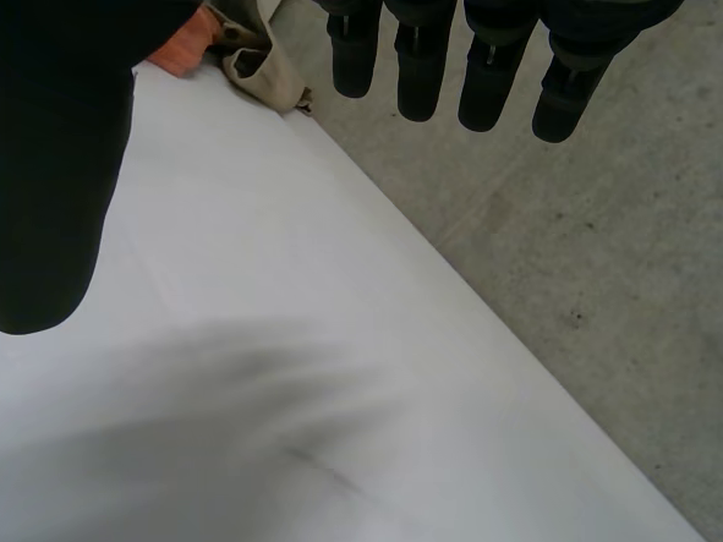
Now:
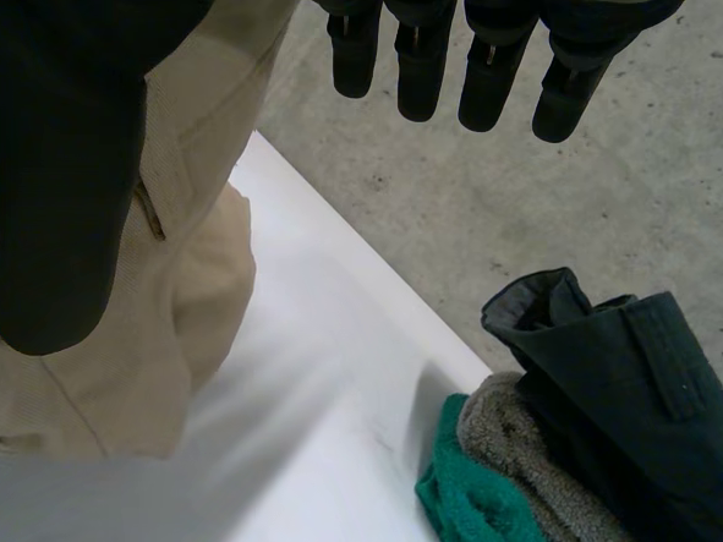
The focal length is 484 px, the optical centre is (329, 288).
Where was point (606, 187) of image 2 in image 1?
out of view
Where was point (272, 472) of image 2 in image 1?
out of view
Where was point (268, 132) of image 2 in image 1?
[454, 259]
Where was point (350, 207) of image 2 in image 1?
[541, 343]
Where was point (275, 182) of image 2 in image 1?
[467, 316]
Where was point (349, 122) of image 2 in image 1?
[544, 254]
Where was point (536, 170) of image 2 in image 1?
out of view
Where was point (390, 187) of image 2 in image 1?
[592, 326]
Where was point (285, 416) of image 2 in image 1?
out of view
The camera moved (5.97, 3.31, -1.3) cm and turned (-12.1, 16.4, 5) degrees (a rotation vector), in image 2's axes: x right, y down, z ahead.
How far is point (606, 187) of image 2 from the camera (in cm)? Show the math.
Same point in image 1: out of view, so can't triangulate
Depth by eye ≈ 60.2 cm
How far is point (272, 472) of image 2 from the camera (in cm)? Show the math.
Same point in image 1: out of view, so can't triangulate
Depth by eye ≈ 24.6 cm
